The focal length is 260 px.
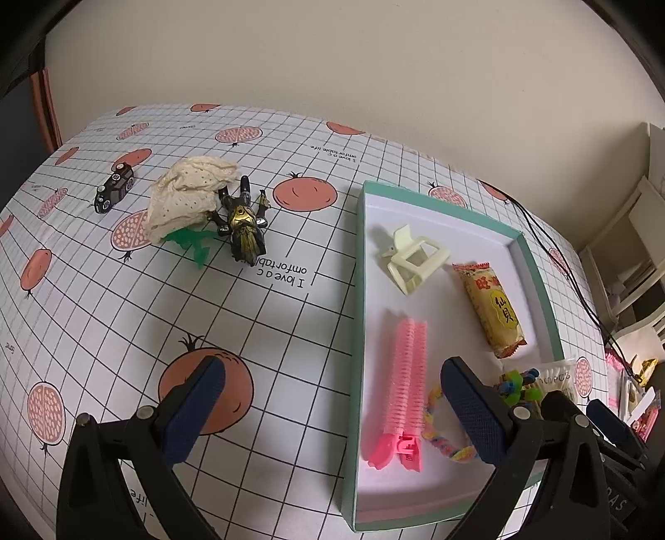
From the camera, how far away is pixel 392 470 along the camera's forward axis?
138 millimetres

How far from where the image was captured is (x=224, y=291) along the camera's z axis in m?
0.188

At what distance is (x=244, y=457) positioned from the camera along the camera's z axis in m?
0.129

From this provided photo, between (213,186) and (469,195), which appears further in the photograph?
(469,195)

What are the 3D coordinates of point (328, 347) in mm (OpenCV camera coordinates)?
(-2, 45, 181)

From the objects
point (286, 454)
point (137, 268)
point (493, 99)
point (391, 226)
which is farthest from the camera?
point (493, 99)

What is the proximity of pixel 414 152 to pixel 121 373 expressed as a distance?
481 millimetres

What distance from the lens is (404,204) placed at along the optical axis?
0.866ft

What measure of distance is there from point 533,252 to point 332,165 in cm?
33.5

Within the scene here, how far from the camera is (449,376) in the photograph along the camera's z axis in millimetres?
96

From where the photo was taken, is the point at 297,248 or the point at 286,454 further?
the point at 297,248

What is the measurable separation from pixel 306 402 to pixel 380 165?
1.020 ft

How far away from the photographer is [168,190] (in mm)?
184

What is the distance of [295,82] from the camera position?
0.368m

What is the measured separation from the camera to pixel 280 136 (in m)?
0.331

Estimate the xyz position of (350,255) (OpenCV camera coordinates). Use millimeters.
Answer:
(18, -27, 229)

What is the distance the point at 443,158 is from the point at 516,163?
6.31 inches
